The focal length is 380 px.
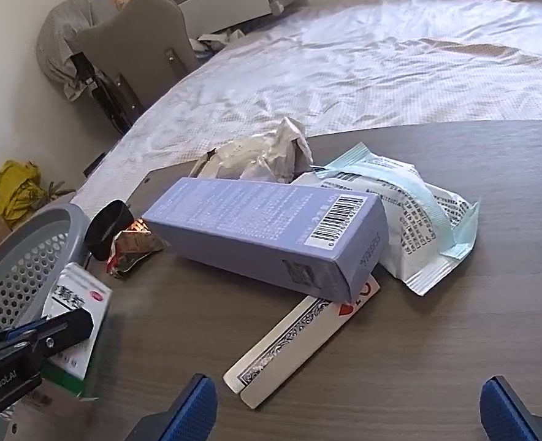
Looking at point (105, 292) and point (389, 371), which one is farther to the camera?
point (105, 292)

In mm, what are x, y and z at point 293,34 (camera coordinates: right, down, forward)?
(46, -619, 1146)

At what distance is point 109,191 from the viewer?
69.5 centimetres

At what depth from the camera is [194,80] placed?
1089mm

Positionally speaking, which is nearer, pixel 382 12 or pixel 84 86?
pixel 382 12

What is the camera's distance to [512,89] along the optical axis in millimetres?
477

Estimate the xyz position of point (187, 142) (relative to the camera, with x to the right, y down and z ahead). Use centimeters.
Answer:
(-16.5, -15.2, 70.9)

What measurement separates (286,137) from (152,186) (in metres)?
0.187

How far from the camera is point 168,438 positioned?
3.13 inches

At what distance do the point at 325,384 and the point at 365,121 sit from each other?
0.442 meters

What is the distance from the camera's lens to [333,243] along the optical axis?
0.152m

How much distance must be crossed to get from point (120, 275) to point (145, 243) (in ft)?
0.115

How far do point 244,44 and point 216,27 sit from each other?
0.245 m

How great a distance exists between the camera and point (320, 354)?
16.6cm

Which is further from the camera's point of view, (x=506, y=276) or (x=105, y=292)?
(x=105, y=292)

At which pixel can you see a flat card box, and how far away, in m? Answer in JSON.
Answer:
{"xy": [288, 352], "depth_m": 0.161}

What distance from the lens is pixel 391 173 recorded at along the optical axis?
0.636 ft

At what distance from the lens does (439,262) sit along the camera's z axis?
16.3cm
